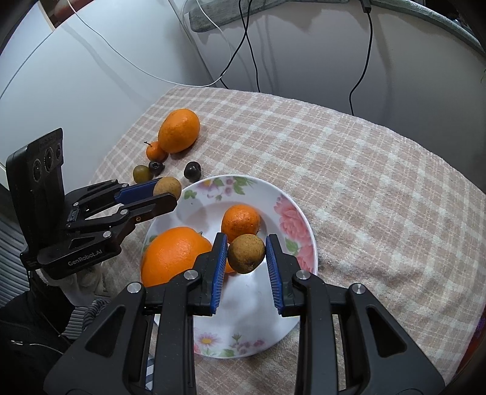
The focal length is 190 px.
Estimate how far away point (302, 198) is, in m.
0.193
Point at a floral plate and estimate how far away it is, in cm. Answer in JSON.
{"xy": [247, 324], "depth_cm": 13.2}
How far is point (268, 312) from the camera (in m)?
0.132
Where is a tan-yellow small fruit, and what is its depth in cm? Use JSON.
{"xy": [247, 249], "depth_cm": 11.2}
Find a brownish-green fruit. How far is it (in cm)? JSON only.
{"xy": [142, 174], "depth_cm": 27.3}
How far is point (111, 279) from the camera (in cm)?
21.2
